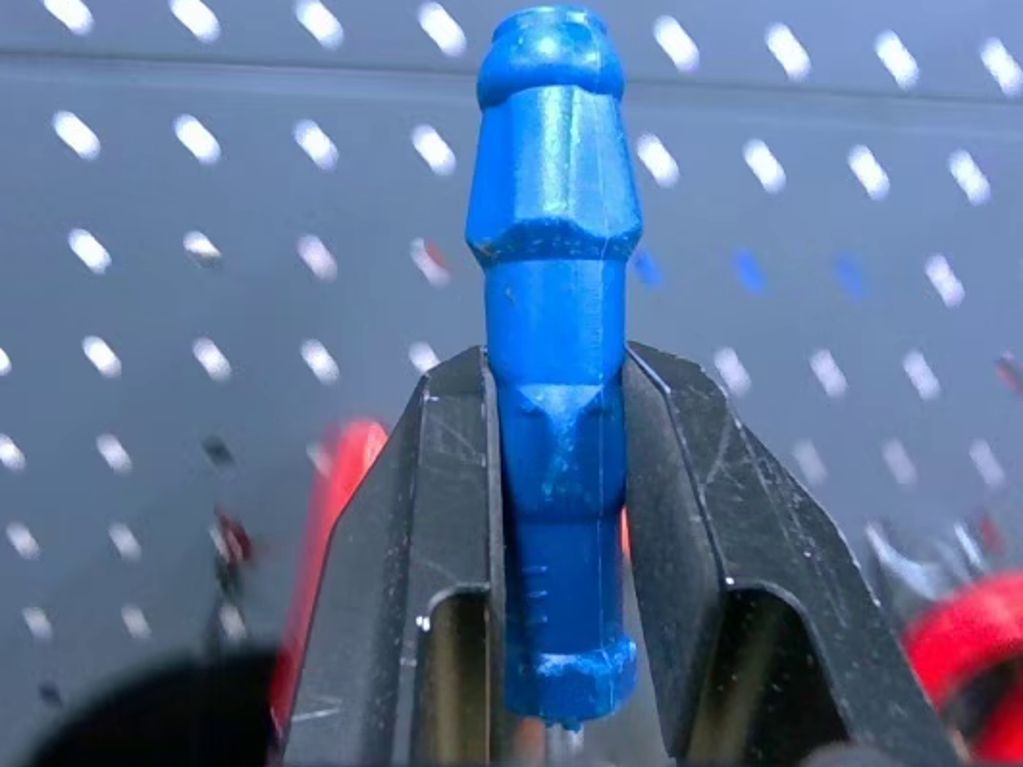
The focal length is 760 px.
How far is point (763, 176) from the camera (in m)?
0.183
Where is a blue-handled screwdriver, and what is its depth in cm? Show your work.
Location: (553, 291)
Edges: (554, 8), (554, 719)
Apparent size = 719 - 8 = 711 px
Actual size ≈ 8.9 cm
Depth = focal length · actual size / apparent size = 760 · 8.9 / 711 = 9.5 cm
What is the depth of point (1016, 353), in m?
0.197
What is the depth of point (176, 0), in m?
0.164
